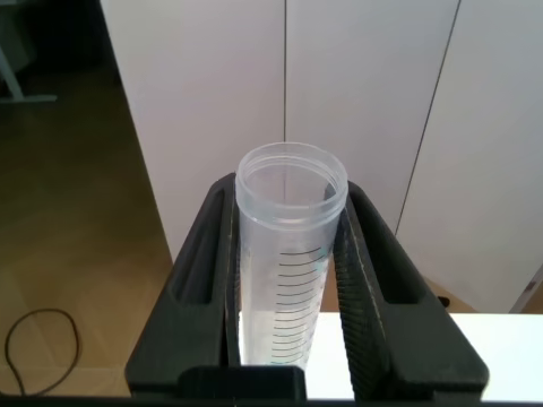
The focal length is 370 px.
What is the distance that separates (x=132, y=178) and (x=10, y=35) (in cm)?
194.7

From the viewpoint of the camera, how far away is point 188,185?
3.451 ft

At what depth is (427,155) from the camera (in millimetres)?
1102

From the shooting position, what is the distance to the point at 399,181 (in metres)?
1.201

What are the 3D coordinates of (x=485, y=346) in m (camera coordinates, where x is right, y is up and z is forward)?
(0.203, -0.136, 0.360)

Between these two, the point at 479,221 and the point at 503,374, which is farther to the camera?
the point at 479,221

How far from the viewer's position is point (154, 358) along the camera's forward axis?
0.065 metres

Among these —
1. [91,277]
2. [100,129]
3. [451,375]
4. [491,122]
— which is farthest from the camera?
[100,129]

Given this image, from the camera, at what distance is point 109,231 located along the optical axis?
62.74 inches

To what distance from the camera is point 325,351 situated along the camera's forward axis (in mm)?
359

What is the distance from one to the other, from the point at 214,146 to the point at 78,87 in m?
2.309

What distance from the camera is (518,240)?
101.5 centimetres

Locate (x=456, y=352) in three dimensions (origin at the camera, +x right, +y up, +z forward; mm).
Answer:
(34, -27, 69)

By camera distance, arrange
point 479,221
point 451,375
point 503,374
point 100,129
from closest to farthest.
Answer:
point 451,375, point 503,374, point 479,221, point 100,129

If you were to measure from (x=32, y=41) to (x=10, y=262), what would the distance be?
231.8 centimetres

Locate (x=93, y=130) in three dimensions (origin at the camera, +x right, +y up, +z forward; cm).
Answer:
(-113.9, 46.6, 225.7)

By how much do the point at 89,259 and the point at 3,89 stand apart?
2.201 meters

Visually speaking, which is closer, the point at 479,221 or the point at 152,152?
the point at 152,152

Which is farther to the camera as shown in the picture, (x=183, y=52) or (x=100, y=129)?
(x=100, y=129)

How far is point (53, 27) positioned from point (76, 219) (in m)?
2.119

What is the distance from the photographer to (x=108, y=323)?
124.6 cm

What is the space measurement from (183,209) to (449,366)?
107.7cm

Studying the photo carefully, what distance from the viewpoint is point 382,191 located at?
122.7 centimetres
